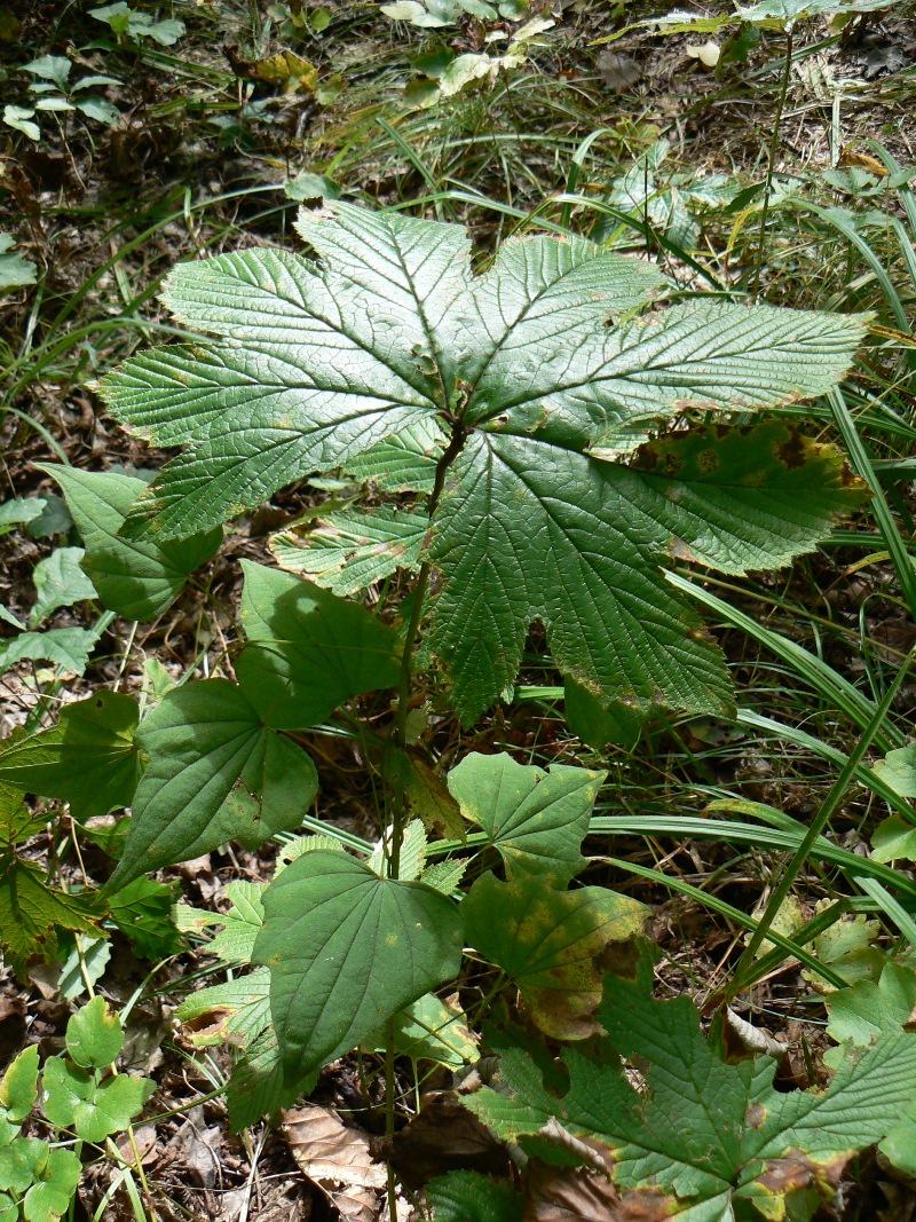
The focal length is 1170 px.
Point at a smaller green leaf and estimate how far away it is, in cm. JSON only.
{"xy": [349, 952], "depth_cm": 43.5}
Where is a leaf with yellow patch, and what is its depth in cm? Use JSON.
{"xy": [552, 945], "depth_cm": 51.6}
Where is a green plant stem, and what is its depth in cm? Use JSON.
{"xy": [397, 777], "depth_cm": 49.1}
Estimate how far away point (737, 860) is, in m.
0.64
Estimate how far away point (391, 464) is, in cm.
52.1
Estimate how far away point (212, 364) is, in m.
0.45
